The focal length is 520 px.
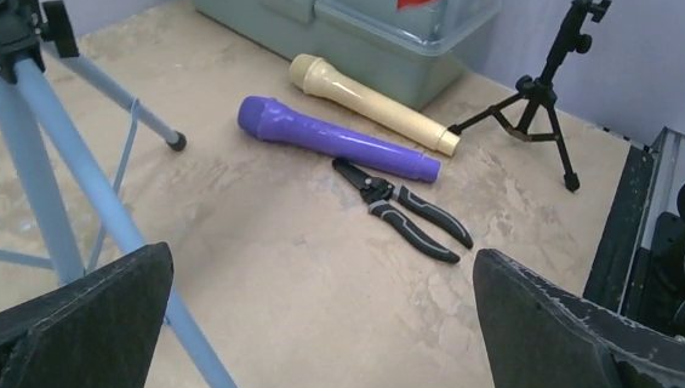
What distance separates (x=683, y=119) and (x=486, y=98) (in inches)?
10.86

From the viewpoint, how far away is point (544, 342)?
0.322 ft

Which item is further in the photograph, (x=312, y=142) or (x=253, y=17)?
(x=253, y=17)

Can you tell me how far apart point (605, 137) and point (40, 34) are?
692 mm

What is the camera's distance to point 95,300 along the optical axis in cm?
10.4

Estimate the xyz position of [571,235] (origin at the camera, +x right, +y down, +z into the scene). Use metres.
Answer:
(0.251, 0.045, 0.572)

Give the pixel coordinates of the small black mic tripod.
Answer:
[542,103]

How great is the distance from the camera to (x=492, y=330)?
0.430 feet

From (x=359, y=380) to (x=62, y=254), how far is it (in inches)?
9.40

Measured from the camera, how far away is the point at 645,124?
0.753 meters

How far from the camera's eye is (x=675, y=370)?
6.8 centimetres

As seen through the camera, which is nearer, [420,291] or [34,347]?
[34,347]

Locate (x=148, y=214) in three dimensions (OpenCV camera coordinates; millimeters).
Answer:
(-188, 19, 510)

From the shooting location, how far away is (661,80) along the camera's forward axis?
0.705 metres

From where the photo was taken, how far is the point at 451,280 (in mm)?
505

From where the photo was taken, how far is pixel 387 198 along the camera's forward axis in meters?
0.564

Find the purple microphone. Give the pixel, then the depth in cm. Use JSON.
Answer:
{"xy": [336, 137], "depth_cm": 58.3}

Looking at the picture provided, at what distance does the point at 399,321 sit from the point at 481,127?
1.078ft

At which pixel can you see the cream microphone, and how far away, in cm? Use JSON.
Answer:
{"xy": [372, 103], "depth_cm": 64.0}

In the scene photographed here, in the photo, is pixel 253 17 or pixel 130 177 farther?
pixel 253 17
